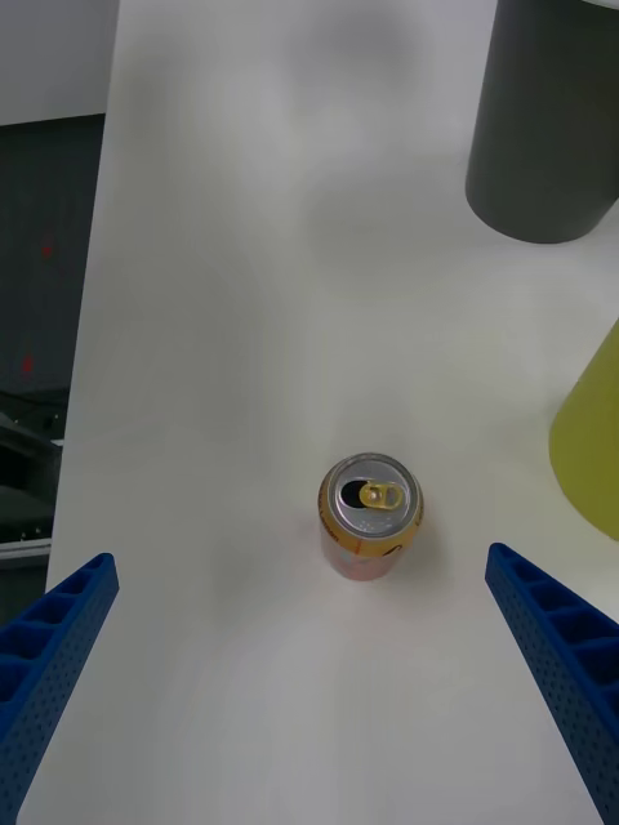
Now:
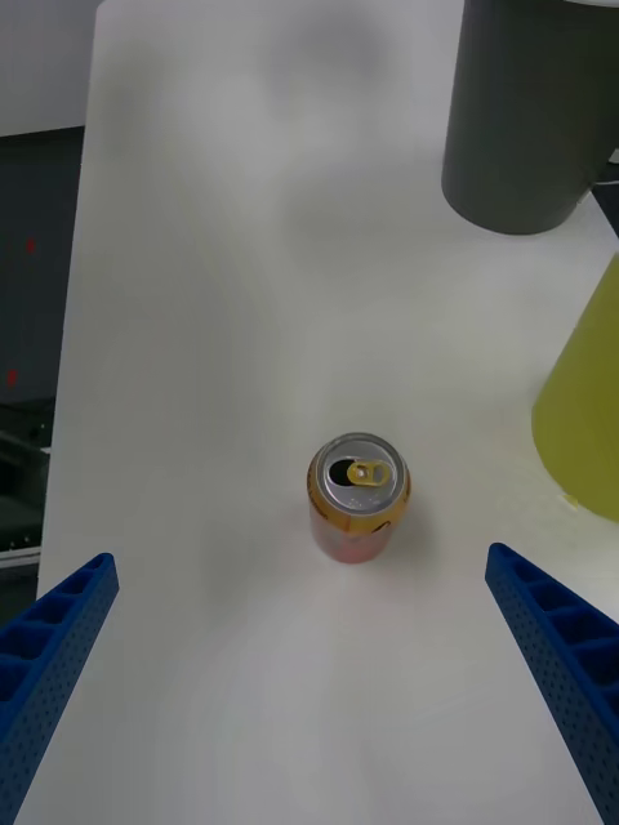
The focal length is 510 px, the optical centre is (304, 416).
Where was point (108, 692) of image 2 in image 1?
[112, 701]
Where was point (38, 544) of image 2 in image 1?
[49, 536]
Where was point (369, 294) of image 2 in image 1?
[387, 301]
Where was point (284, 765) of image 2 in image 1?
[285, 782]
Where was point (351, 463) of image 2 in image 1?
[363, 484]
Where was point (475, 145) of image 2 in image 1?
[502, 150]
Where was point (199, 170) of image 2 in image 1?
[218, 168]
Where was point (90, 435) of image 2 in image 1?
[101, 438]
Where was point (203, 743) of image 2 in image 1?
[204, 756]
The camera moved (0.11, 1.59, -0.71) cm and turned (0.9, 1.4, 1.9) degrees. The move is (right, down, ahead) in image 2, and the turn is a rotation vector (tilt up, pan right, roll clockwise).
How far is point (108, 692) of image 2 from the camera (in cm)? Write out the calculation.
Match in image 1: (112, 701)
Lens distortion: small
With the camera's turn undone = (112, 701) rotated by (-0.9, -1.4, -1.9) degrees = (106, 721)
Parallax in y = 721 - 692 = 29 px
Pixels from centre = 721 - 416 = 305 px
Depth = (focal length * move down - pixels from centre * move ahead) / parallax = (510 * 1.59 - 305 * (-0.71)) / 29 = (810.9 - (-216.55)) / 29 = 1027.45 / 29 = 35.4 cm
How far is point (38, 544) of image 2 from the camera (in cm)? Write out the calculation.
Match in image 1: (49, 536)
Lens distortion: small
With the camera's turn undone = (49, 536) rotated by (-0.9, -1.4, -1.9) degrees = (37, 555)
Parallax in y = 555 - 544 = 11 px
Pixels from centre = 555 - 416 = 139 px
Depth = (focal length * move down - pixels from centre * move ahead) / parallax = (510 * 1.59 - 139 * (-0.71)) / 11 = (810.9 - (-98.69)) / 11 = 909.59 / 11 = 82.7 cm
